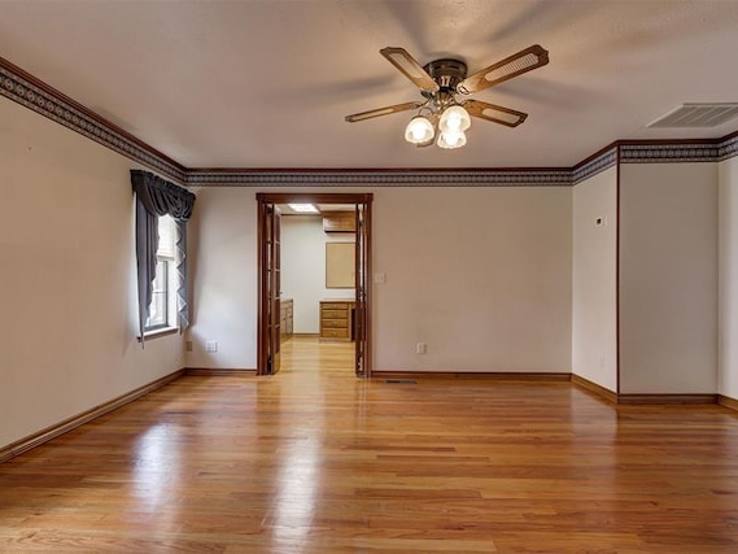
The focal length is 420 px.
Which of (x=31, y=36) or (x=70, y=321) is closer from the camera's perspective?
(x=31, y=36)

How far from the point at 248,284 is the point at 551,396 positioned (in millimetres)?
3571

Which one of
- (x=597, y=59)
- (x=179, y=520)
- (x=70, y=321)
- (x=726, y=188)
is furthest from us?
(x=726, y=188)

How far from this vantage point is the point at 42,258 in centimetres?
289

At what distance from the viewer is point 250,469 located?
2591 millimetres

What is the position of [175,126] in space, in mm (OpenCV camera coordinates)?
(-1654, -1287, 3630)

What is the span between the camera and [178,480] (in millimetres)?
2455

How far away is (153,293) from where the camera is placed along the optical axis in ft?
15.2

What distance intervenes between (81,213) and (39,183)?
0.45 meters

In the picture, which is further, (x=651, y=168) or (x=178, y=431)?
(x=651, y=168)

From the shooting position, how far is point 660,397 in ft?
13.3

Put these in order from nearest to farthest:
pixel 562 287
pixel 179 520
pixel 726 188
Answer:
1. pixel 179 520
2. pixel 726 188
3. pixel 562 287

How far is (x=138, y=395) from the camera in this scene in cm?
410

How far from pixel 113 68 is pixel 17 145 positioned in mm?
800

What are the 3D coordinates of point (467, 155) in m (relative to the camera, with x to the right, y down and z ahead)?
(1.03, -1.27, 4.42)

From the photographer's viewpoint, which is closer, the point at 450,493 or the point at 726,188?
the point at 450,493

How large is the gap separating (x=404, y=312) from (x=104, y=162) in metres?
3.32

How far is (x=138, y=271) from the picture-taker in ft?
13.2

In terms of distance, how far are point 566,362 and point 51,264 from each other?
16.7 ft

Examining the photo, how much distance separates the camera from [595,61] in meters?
2.50

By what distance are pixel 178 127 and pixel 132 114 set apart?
370 mm

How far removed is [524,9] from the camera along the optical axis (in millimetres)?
2015

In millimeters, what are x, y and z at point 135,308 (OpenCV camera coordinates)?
(-2213, 295, 4020)
